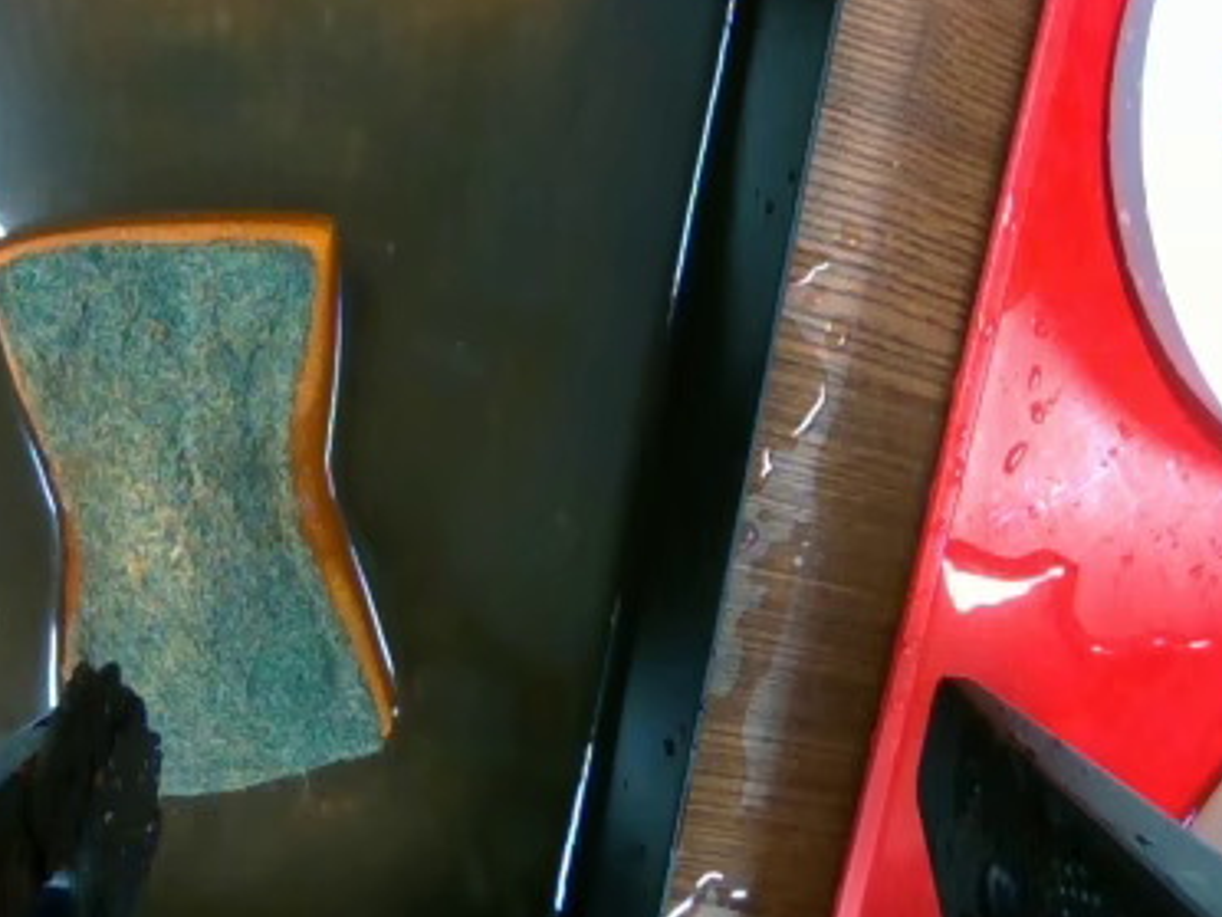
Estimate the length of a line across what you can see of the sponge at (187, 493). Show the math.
Physical span ~ 9.5 cm
Edges: (153, 222), (226, 789)
Span in the image = sqrt((226 - 153)**2 + (789 - 222)**2) = 572 px
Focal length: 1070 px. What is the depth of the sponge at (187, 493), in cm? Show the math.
Distance = focal length * physical span / span in the image = 1070 * 9.5 / 572 = 17.8 cm
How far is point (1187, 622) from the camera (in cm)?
25.0
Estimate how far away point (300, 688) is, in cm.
17.8
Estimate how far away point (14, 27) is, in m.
0.180
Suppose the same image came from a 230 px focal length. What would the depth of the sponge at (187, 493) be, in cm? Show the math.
Distance = focal length * physical span / span in the image = 230 * 9.5 / 572 = 3.8 cm
